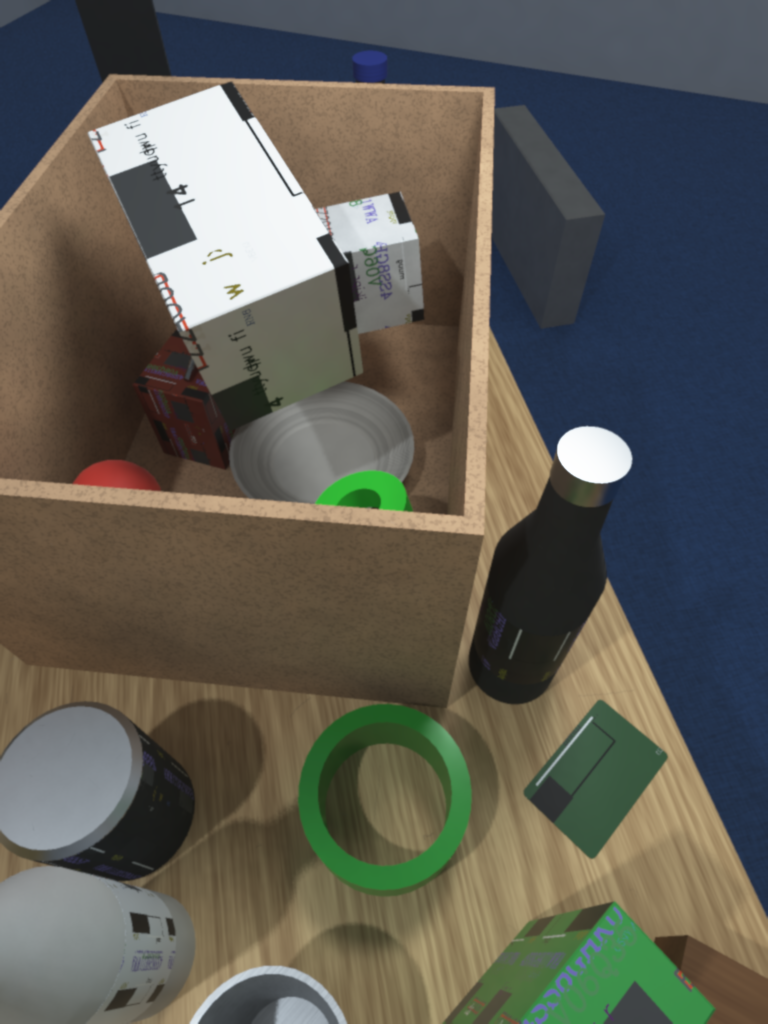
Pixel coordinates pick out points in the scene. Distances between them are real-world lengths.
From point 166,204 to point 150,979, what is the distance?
0.389 metres

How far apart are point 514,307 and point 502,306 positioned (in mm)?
37

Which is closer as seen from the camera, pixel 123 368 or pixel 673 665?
pixel 123 368

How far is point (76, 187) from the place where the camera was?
45.7cm

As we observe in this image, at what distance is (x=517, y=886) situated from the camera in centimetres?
37.7

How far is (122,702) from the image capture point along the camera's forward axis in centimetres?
44.2

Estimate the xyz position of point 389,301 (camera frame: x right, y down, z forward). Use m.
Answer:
(0.004, -0.162, 0.493)

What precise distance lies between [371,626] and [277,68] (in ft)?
11.220

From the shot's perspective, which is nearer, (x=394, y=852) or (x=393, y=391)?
(x=394, y=852)

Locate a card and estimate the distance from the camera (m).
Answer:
(595,777), 0.410 m

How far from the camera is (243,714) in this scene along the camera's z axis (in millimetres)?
436

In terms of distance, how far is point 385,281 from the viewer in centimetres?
47.8

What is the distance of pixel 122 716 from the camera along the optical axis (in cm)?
33.0

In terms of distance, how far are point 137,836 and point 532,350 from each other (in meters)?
1.758

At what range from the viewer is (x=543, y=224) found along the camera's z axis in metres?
1.767

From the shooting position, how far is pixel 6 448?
405 mm

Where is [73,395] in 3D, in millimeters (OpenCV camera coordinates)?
(-230, -86, 474)

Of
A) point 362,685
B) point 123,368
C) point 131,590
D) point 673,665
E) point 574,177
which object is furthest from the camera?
point 574,177
